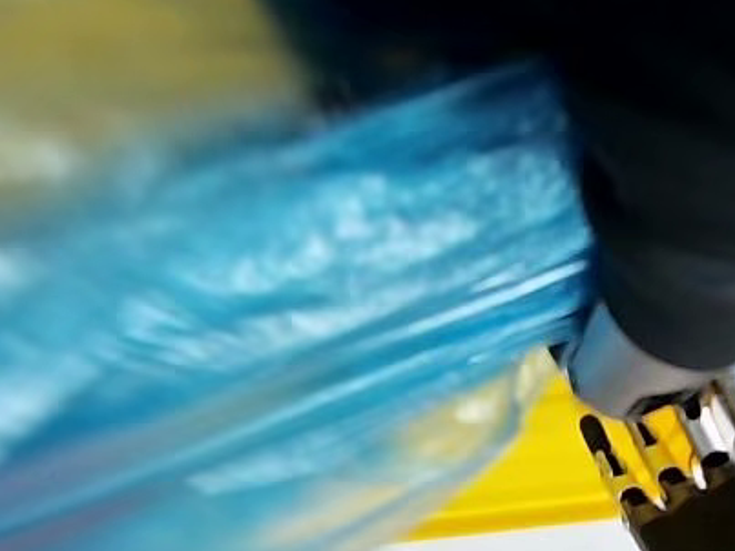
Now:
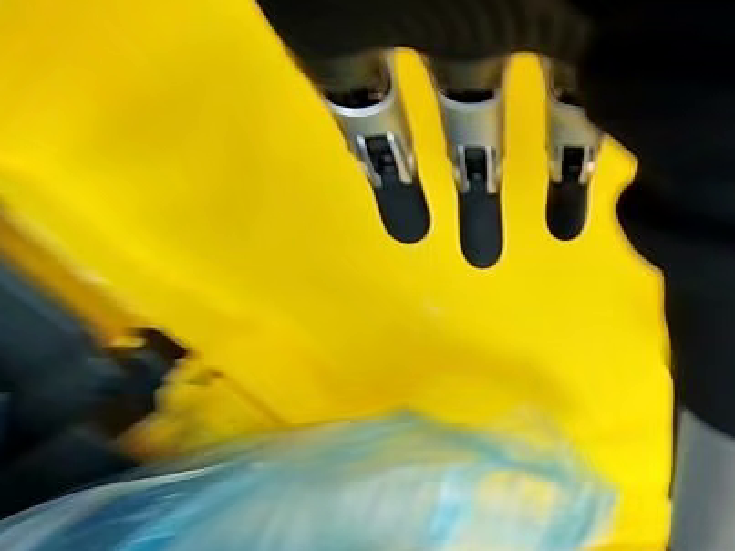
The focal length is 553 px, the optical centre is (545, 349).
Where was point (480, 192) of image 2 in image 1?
moved
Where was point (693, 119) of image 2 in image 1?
on the gripper
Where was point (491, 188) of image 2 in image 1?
moved
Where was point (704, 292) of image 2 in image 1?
on the gripper
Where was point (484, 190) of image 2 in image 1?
moved
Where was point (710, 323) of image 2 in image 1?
on the gripper
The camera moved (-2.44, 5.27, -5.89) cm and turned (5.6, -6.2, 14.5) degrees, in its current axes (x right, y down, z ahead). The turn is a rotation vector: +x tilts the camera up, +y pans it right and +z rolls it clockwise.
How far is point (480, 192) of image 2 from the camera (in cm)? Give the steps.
Match in image 1: it moved, so can't triangulate
Depth by eye ≈ 16.0 cm
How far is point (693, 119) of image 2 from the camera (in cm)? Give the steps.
Match in image 1: it moves with the camera, so can't triangulate
Depth by eye ≈ 6.1 cm
